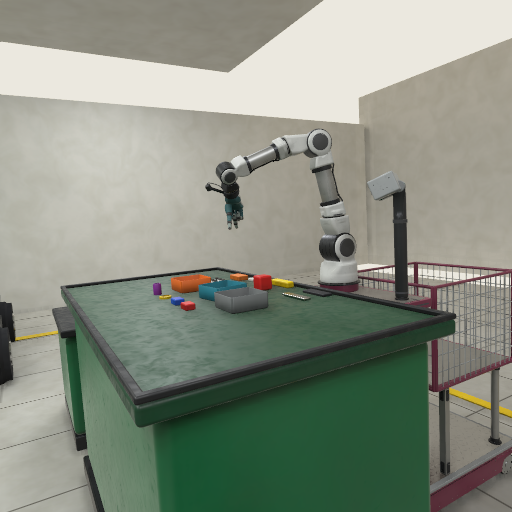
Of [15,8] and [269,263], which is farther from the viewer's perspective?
[269,263]

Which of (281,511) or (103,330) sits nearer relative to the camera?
(281,511)

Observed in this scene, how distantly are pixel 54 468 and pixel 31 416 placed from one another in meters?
0.715

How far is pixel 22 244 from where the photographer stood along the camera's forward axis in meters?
5.722

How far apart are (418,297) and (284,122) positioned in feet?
22.369

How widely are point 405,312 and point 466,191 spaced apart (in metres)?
6.703

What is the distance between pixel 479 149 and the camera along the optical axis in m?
6.641

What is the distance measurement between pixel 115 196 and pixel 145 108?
1481 millimetres

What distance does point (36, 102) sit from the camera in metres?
5.707

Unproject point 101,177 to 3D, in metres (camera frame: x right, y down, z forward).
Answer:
(-2.340, -1.189, 6.186)

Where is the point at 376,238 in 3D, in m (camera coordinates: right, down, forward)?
(2.587, -0.376, 8.766)

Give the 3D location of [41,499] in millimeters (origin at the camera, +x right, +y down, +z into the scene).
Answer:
(-942, 1069, 1793)

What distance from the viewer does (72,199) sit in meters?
6.005

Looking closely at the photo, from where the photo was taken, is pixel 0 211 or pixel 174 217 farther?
pixel 174 217

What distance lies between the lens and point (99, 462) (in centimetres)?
152.2

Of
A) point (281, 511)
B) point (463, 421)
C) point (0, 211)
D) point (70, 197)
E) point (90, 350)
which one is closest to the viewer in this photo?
point (281, 511)

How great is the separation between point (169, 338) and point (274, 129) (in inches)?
281.42

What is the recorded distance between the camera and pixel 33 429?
2.421m

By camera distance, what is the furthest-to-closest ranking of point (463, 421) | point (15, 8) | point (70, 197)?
point (70, 197), point (15, 8), point (463, 421)

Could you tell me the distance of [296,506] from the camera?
0.856m

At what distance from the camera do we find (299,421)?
84.7cm

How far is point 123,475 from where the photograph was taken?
41.51 inches

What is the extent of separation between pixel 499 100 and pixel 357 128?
286.5 cm
